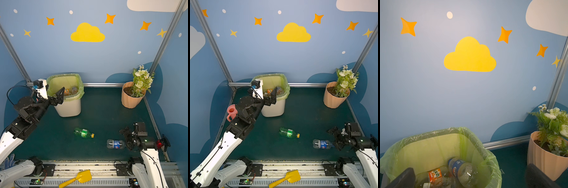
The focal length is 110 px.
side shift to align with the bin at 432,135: 5 inches left
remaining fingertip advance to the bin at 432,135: 10 inches
